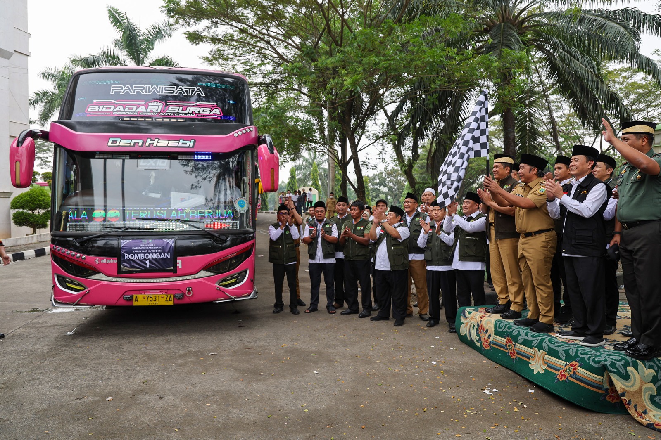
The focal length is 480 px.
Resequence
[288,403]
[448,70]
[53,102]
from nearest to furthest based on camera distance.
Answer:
[288,403]
[448,70]
[53,102]

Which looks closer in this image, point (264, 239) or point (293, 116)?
point (293, 116)

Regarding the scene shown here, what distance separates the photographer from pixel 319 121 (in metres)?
14.8

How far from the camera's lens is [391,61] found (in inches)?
408

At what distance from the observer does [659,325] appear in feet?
12.4

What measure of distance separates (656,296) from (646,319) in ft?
0.68

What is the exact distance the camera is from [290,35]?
14.4m

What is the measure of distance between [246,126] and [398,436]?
4.56 meters

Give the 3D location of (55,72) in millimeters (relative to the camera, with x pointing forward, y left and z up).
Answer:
(26578, 15167, 8182)

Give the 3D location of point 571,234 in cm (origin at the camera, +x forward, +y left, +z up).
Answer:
(454, -227, -14)

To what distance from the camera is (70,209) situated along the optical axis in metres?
6.11

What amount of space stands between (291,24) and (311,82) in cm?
288

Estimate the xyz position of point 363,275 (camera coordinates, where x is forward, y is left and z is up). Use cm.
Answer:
(748, -52, -87)

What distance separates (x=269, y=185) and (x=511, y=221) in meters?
2.95

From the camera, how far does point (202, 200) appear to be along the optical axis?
21.0 ft

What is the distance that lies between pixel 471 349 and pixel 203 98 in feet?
16.1

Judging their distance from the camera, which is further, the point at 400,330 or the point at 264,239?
the point at 264,239

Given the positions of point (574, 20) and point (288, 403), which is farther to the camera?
point (574, 20)

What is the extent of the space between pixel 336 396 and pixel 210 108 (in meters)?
4.39

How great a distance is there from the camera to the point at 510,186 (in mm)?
5844

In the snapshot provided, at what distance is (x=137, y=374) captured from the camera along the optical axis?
190 inches

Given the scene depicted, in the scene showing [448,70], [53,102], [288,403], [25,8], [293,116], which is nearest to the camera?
[288,403]

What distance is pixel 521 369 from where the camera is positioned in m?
4.68
